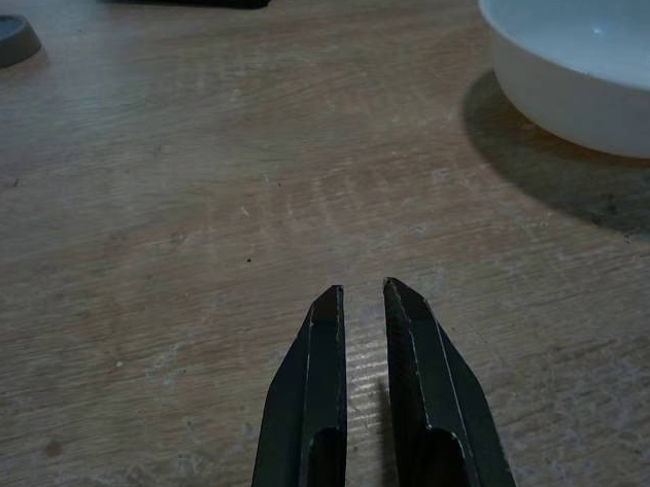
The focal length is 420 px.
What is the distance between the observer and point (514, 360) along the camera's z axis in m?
0.126

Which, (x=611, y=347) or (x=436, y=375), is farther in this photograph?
(x=611, y=347)

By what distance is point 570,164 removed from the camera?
180mm

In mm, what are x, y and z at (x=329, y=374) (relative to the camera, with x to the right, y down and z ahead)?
(1, 23, 74)

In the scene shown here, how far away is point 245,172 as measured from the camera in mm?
189

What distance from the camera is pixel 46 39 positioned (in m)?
0.298

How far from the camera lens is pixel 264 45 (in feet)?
0.886

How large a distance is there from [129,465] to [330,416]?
79 mm

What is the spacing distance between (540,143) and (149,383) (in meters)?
0.187

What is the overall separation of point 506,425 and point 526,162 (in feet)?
0.383

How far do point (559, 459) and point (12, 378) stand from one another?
0.532 feet

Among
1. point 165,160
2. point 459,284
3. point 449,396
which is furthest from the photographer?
point 165,160

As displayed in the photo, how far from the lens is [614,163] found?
17.8cm

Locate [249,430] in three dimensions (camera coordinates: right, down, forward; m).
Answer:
(-0.021, 0.053, 0.118)

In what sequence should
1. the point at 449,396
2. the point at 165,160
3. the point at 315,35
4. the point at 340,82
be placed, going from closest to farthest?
the point at 449,396, the point at 165,160, the point at 340,82, the point at 315,35

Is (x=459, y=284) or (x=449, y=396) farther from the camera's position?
(x=459, y=284)

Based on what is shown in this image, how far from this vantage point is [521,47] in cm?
15.7

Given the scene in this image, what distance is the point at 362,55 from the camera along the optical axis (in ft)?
0.833

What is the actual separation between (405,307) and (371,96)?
0.542 ft

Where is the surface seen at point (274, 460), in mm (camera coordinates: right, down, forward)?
(-7, 32, 62)

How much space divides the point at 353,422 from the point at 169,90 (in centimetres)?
20.9

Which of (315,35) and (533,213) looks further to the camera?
(315,35)

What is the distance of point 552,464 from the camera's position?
0.352 ft
